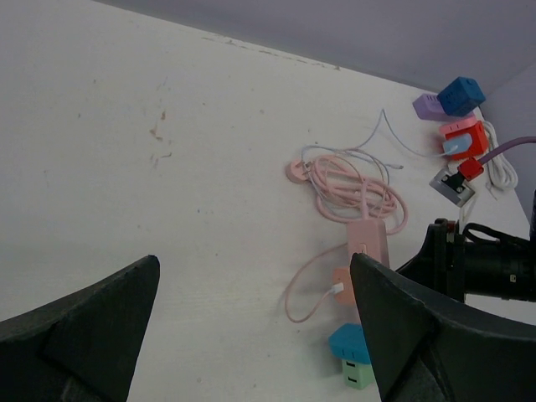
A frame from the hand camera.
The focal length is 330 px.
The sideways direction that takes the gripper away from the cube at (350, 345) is left.
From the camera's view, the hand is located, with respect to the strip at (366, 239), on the left.
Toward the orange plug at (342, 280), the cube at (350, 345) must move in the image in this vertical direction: up.
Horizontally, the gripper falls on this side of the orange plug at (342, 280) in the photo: left
